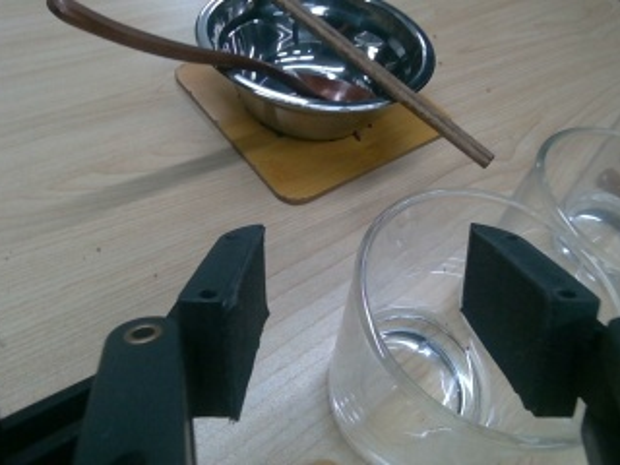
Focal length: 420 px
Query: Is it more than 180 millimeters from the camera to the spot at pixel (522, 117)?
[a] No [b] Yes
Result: [b]
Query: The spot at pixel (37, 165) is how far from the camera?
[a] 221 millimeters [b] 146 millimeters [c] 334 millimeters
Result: [a]
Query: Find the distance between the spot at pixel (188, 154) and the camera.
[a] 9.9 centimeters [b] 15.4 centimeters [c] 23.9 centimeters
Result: [c]
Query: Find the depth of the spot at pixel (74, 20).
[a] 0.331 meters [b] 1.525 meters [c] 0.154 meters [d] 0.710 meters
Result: [c]
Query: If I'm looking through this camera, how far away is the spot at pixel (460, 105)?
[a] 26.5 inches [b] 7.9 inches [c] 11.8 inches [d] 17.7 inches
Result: [c]
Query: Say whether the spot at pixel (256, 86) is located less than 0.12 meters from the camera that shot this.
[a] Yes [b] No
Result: [b]
